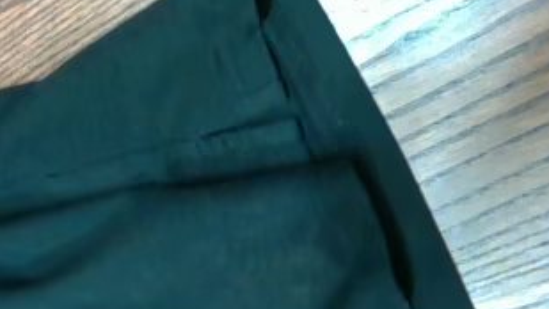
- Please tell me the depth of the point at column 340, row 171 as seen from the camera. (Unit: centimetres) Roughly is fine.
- Approximately 23 cm.
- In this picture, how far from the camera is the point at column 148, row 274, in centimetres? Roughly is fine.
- Approximately 27 cm.
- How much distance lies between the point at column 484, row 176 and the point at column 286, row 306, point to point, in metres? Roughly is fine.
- Approximately 0.10 m.
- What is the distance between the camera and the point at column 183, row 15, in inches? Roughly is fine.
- Approximately 9 in.
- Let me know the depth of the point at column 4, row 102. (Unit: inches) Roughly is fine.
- Approximately 11 in.
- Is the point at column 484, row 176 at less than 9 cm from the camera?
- No.
